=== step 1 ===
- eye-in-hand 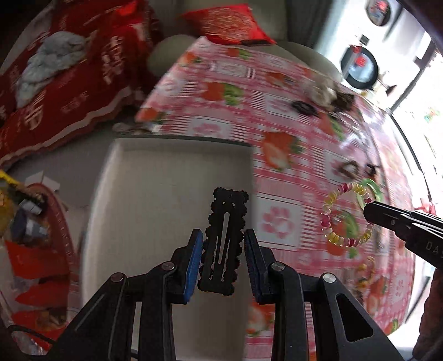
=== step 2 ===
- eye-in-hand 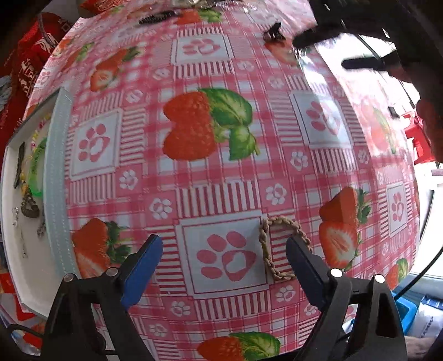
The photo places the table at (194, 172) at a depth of 0.141 meters.
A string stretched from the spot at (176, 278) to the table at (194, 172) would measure 0.093 meters.
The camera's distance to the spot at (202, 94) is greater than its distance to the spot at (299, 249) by 0.068 meters.
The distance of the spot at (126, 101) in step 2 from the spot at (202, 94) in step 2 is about 0.087 meters.
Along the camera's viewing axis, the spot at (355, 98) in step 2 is 0.167 meters out.
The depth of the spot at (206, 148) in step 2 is 0.144 meters.
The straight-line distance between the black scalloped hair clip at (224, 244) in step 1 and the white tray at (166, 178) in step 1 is 0.147 meters.
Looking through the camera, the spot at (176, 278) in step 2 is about 0.129 meters away.
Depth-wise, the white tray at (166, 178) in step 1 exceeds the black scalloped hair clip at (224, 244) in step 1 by 0.108 meters.
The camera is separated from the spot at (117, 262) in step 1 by 0.182 meters.
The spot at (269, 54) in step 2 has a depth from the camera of 0.168 meters.
